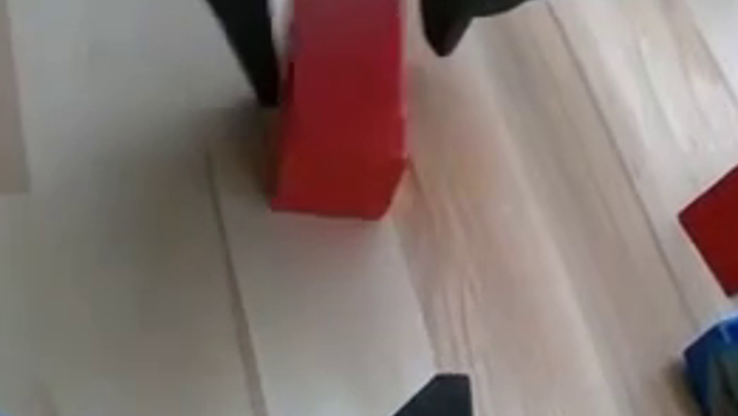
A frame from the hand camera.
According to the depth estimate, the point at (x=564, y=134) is 275 millimeters from the camera.
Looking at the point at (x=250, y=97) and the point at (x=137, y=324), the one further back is the point at (x=250, y=97).
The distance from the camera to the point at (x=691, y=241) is 263 millimeters.
